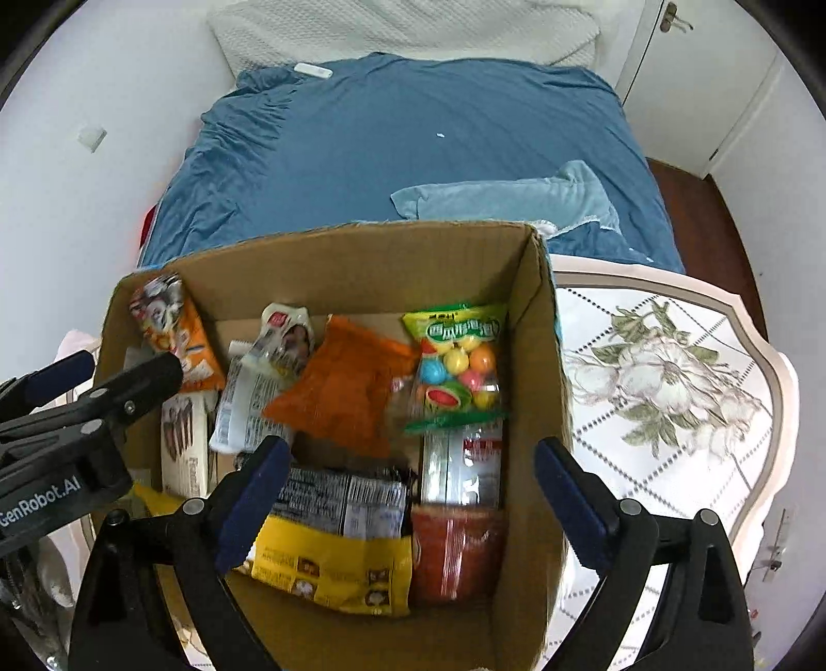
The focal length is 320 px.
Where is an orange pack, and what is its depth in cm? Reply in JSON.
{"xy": [339, 397], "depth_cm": 19.1}
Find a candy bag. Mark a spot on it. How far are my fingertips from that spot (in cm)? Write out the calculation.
Where the fingertips would meet: at (413, 436), depth ≈ 12.9 cm
Candy bag: at (457, 390), depth ≈ 19.9 cm
Forward = object depth - fingertip depth = 19.9 - 12.9 = 7.0 cm
Right of the fingertips ≈ 2.8 cm
Down from the fingertips ≈ -1.0 cm
Total distance = √(forward² + right² + down²) = √(7.0² + 2.8² + (-1.0)²) = 7.6 cm
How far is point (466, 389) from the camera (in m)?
0.198
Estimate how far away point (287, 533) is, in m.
0.184
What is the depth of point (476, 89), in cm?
73.2
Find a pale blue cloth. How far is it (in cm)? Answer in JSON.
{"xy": [572, 198], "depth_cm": 50.2}
